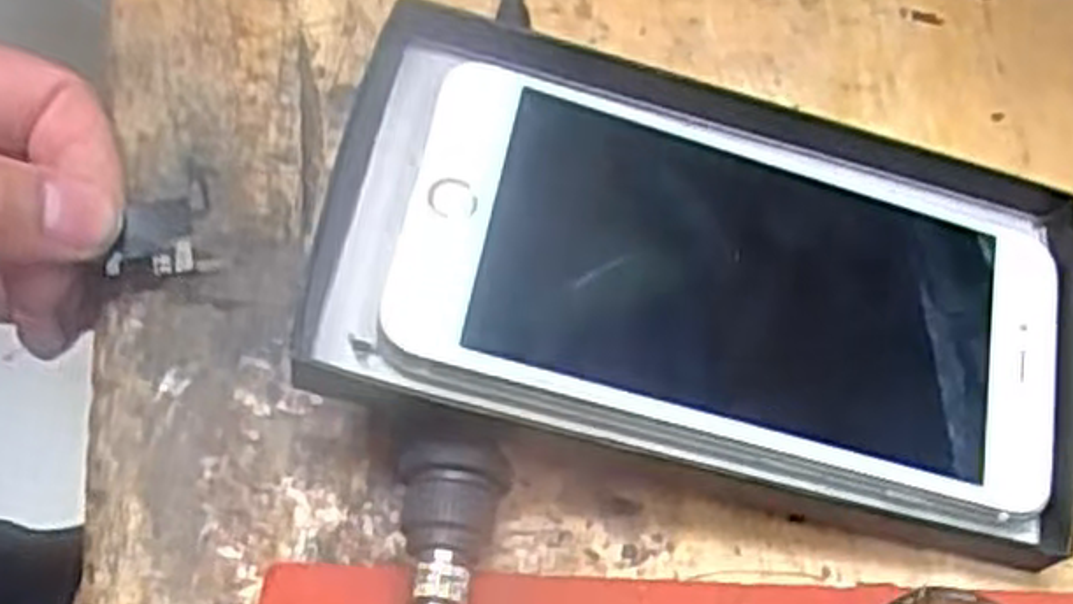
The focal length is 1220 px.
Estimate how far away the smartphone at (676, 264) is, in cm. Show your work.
Edges: (407, 200), (1055, 383)
Physical size parallel to the image plane ≈ 15.3 cm
Size in pixels = √((1055 − 407)² + (383 − 200)²) = 673 px
Distance from the camera = focal length × physical size / size in pixels = 1220 × 15.3 / 673 = 27.7 cm
